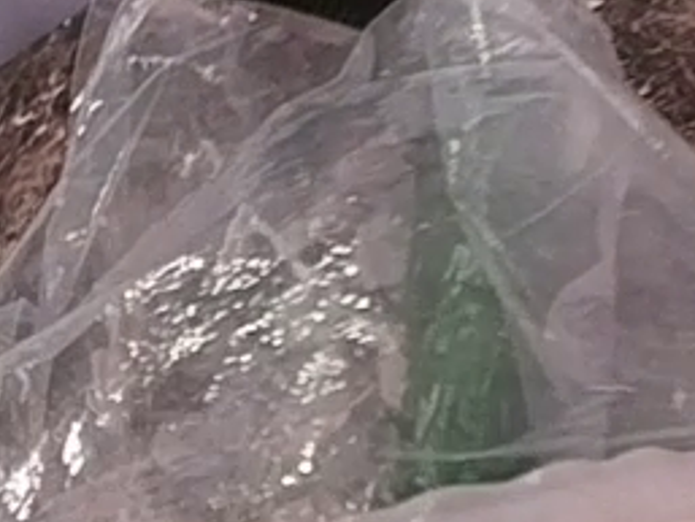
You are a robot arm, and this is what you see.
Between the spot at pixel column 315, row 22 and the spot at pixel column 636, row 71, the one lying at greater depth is the spot at pixel column 636, row 71.
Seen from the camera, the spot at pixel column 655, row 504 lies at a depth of 9.4 cm.
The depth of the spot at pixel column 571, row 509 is 9.5 cm.
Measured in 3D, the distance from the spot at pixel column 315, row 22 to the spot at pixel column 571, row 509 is 21.1 cm.
